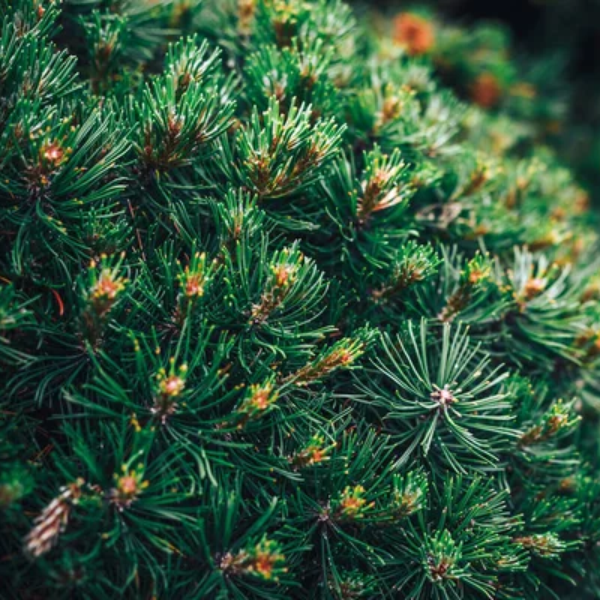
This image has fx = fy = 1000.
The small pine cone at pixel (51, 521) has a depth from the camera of 0.44 m.
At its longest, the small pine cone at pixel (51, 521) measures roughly 0.04 m.
